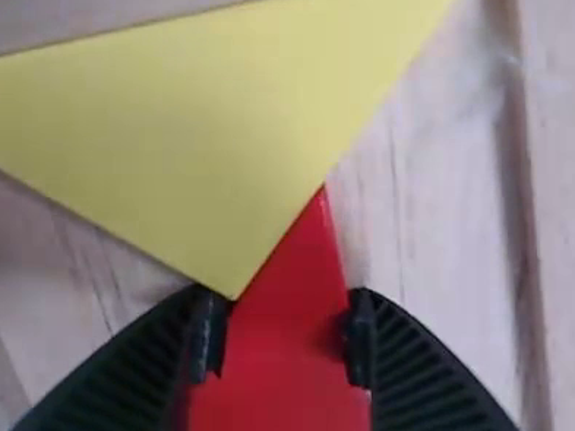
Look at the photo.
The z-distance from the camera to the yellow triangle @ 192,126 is 128 mm.
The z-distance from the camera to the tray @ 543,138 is 126 mm.
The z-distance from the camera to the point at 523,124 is 127 mm.
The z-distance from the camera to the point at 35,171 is 133 mm.
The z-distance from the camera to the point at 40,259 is 148 mm.
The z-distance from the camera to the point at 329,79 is 123 mm.
